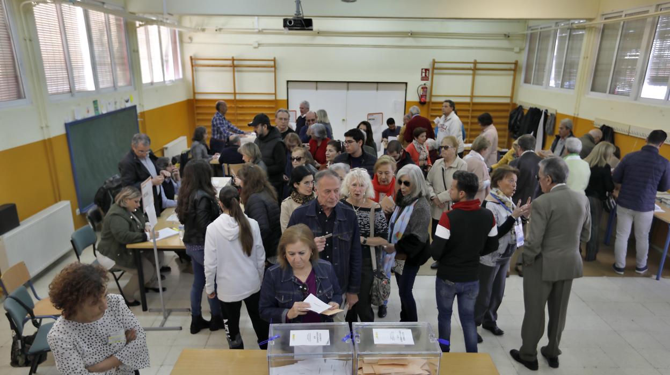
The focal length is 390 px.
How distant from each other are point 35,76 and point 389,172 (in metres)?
4.65

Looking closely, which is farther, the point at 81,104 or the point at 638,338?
the point at 81,104

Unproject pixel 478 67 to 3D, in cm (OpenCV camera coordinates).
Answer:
(385, -323, 1060)

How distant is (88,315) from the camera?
1930mm

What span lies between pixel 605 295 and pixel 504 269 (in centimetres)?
194

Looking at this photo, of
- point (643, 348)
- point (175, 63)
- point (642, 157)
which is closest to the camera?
point (643, 348)

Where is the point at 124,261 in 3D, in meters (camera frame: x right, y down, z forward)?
(-2.12, 0.75, 3.96)

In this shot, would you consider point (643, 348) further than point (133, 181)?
No

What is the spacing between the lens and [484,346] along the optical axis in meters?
3.62

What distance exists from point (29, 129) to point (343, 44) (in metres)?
7.56

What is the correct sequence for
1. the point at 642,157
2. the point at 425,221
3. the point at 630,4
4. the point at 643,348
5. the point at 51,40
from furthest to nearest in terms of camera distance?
the point at 630,4 → the point at 51,40 → the point at 642,157 → the point at 643,348 → the point at 425,221

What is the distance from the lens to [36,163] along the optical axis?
4969 mm

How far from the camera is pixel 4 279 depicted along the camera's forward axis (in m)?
3.14

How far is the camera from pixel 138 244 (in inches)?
152

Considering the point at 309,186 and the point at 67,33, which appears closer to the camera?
the point at 309,186

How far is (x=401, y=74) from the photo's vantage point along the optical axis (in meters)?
10.7

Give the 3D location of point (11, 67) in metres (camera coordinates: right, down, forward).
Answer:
(-3.84, -1.42, 4.67)

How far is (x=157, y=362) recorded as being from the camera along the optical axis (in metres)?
3.36

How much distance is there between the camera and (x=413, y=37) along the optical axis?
1045 cm

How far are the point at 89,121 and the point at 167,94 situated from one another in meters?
3.53

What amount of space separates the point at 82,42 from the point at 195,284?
15.7 ft

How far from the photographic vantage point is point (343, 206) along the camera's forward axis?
2791 mm

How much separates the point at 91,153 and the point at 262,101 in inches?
209
